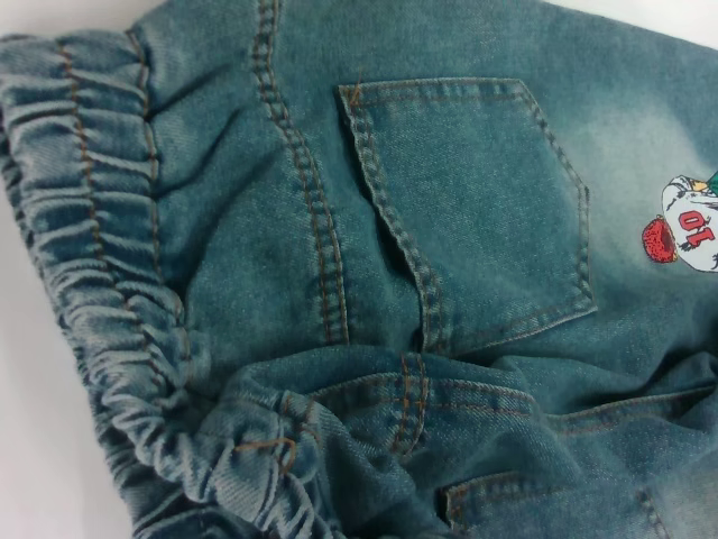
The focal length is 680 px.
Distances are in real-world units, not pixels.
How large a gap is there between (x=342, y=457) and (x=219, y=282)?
65 millimetres

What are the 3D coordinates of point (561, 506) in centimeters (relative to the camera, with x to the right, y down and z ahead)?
(8.5, 9.5, 27.9)

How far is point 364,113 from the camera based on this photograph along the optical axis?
266 mm

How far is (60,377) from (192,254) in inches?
2.02

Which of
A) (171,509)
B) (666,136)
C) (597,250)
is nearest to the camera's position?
(171,509)

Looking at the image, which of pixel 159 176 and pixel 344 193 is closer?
pixel 159 176

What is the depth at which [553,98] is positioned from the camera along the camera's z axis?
33.7 cm

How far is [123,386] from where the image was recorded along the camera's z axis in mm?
185

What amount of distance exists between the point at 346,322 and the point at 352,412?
3.2 centimetres

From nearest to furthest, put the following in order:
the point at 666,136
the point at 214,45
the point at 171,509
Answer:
the point at 171,509, the point at 214,45, the point at 666,136

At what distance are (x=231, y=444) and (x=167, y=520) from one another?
0.086 ft

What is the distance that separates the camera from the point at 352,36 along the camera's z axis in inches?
10.48

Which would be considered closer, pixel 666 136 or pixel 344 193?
pixel 344 193

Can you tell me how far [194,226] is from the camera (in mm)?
210

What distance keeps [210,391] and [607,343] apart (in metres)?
0.182

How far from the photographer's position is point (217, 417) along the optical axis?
19.3 cm

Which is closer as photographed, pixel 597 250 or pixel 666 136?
pixel 597 250

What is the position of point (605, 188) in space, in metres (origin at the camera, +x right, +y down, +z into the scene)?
(0.128, -0.043, 0.347)

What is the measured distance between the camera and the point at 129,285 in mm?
198

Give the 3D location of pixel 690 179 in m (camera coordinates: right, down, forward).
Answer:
(0.195, -0.054, 0.397)

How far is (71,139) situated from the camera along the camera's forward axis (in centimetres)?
19.4

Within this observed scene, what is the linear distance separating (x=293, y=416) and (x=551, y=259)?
0.526ft

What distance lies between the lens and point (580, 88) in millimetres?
351
